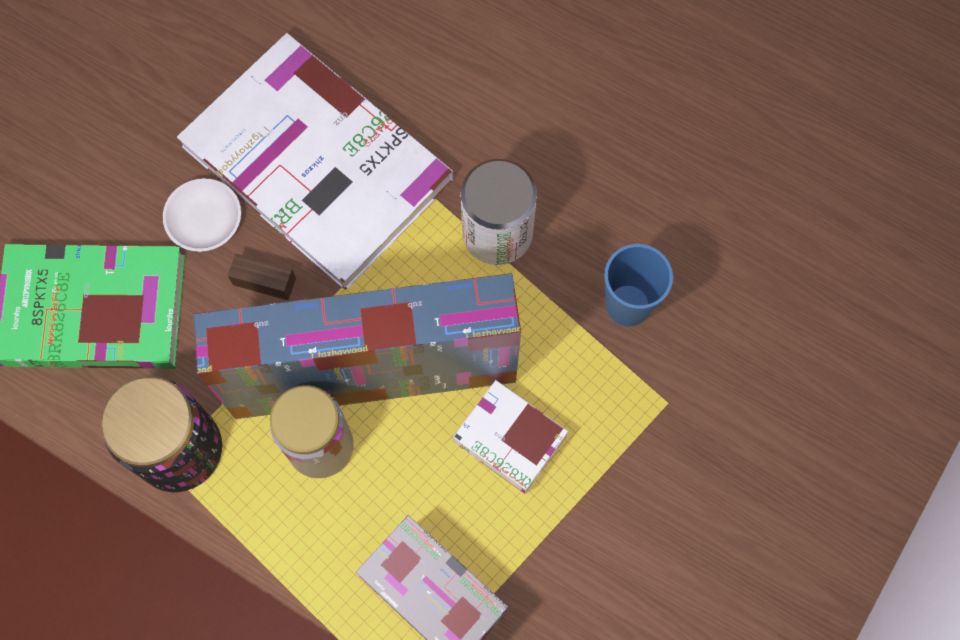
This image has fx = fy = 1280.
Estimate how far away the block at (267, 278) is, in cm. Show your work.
Real size ≈ 6.6 cm
Opposite edges: (230, 268), (293, 285)
Size in the image = sqrt((293 - 230)^2 + (285 - 268)^2) = 65 px
Distance = focal length * real size / size in the image = 1280 * 6.6 / 65 = 130.0 cm
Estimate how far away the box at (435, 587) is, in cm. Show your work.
Real size ≈ 7.1 cm
Opposite edges: (406, 620), (459, 562)
Size in the image = sqrt((459 - 406)^2 + (620 - 562)^2) = 79 px
Distance = focal length * real size / size in the image = 1280 * 7.1 / 79 = 115.0 cm
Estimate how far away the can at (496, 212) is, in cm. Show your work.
Real size ≈ 7.0 cm
Opposite edges: (461, 212), (534, 212)
Size in the image = 534 - 461 = 73 px
Distance = focal length * real size / size in the image = 1280 * 7.0 / 73 = 122.7 cm
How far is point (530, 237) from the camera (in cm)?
131.3
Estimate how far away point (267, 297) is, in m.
1.33
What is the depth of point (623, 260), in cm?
126.6
